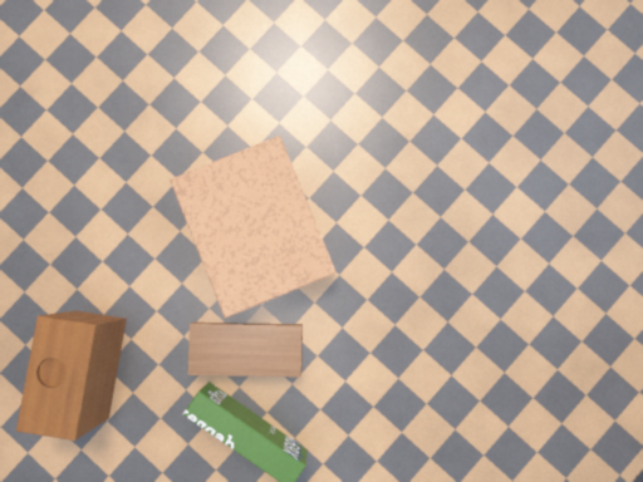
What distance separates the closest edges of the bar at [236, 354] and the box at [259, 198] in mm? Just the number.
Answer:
4
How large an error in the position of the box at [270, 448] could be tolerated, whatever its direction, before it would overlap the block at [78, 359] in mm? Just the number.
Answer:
50
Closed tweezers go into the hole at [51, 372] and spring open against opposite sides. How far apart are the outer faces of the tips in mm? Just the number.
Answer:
16
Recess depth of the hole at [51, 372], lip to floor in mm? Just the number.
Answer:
3
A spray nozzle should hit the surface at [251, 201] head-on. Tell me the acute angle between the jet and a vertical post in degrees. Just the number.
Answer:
0
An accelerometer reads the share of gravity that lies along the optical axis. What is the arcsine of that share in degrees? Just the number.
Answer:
86
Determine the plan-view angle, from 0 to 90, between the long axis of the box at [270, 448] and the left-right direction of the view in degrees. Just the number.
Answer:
34
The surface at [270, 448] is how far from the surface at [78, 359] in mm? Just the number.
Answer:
115
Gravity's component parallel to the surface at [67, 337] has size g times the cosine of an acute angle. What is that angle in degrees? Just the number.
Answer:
90
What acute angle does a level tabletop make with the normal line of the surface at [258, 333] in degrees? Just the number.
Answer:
90
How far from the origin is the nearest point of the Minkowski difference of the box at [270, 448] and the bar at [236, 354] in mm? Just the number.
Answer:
6
